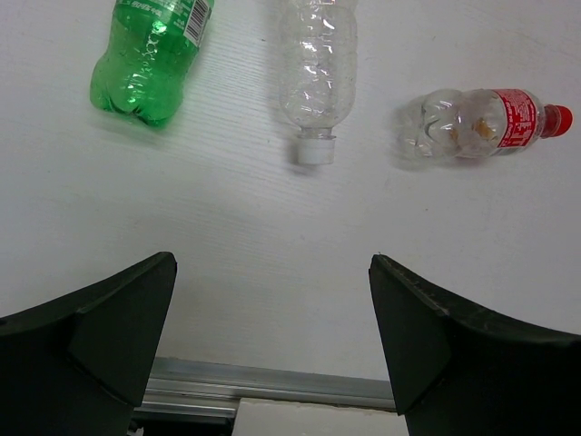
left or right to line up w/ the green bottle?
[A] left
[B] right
[A]
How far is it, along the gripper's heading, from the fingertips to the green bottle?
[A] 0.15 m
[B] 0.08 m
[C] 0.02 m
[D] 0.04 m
[A]
